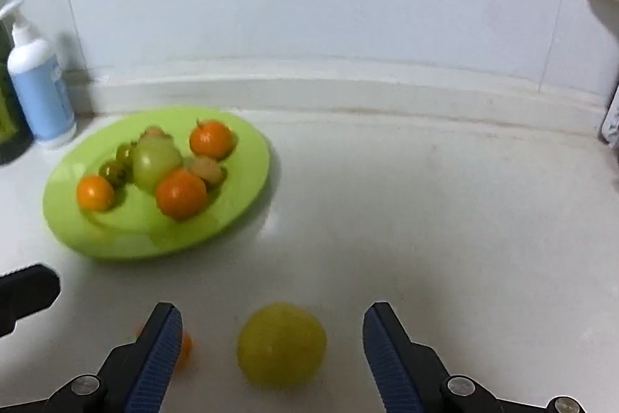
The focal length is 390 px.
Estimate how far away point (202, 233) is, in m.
0.29
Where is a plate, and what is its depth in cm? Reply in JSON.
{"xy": [225, 200], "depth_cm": 32.1}
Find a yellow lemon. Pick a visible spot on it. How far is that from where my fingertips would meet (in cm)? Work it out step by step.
Where the fingertips would meet: pixel (274, 312), depth ≈ 12.9 cm
Yellow lemon: pixel (281, 352), depth ≈ 19.3 cm
Forward = object depth - fingertip depth = 19.3 - 12.9 = 6.4 cm
Right of the fingertips ≈ 0.4 cm
Down from the fingertips ≈ 4.0 cm
Distance = √(forward² + right² + down²) = √(6.4² + 0.4² + 4.0²) = 7.6 cm
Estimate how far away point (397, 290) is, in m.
0.27
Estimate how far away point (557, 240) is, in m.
0.29
